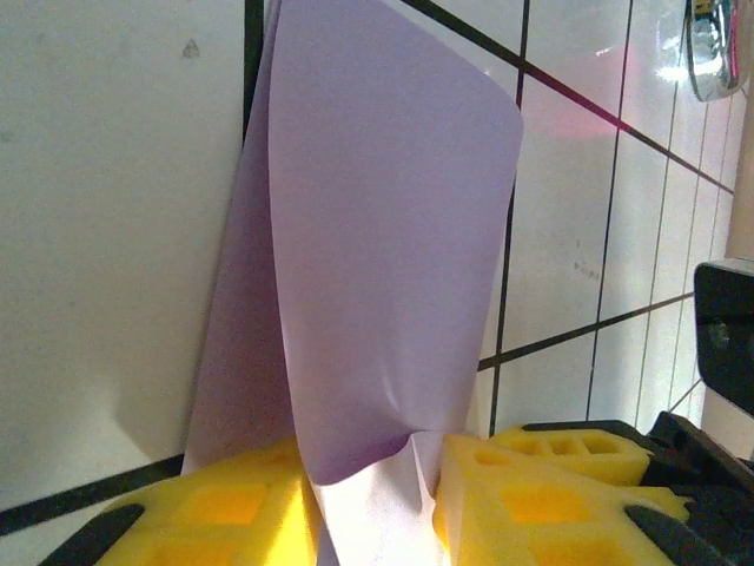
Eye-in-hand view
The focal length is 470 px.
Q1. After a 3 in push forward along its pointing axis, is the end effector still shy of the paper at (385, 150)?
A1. No

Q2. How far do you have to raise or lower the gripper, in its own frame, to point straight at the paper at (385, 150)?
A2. Up: 2.1 in

